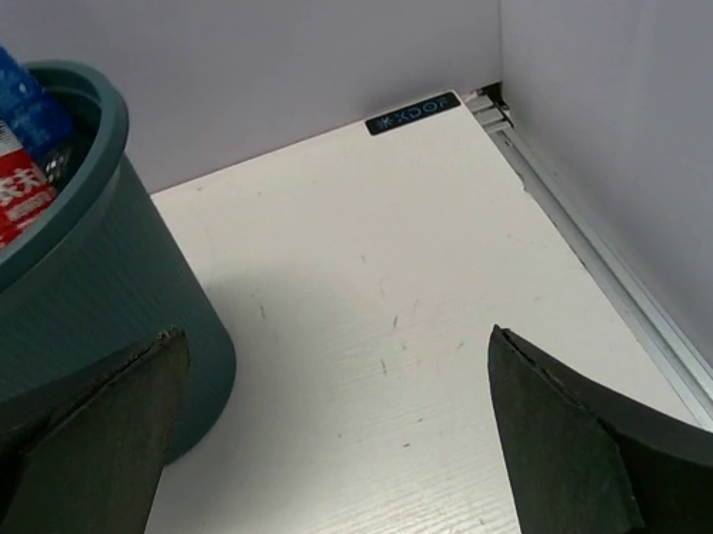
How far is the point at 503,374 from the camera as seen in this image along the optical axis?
13.6 cm

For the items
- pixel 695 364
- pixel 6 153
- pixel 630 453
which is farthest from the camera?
pixel 695 364

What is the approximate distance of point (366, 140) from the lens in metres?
0.643

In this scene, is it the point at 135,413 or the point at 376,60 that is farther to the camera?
the point at 376,60

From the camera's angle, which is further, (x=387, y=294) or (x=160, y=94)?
(x=160, y=94)

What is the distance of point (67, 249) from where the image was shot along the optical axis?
0.881ft

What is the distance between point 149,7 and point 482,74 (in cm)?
37.3

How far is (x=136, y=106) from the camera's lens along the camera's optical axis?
590 mm

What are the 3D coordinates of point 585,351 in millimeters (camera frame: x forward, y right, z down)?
(419, 173, 64)

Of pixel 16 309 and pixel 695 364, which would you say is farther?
pixel 695 364

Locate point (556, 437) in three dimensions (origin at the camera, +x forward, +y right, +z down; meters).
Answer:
(0.099, 0.036, 0.031)

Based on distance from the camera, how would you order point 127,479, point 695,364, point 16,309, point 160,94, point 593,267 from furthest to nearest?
1. point 160,94
2. point 593,267
3. point 695,364
4. point 16,309
5. point 127,479

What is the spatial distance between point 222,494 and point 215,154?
1.282ft

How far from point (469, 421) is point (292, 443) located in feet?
0.443

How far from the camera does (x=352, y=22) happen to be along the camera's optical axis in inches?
23.06

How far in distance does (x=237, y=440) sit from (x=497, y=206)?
315mm

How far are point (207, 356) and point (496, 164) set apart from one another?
341 mm

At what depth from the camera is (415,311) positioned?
0.478 m

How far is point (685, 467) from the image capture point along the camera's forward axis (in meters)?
0.062

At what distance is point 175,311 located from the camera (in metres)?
0.362

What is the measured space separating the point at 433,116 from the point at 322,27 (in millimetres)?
158

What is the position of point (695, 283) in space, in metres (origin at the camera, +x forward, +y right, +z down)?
(0.427, 0.262, 0.013)

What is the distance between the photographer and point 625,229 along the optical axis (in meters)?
0.500
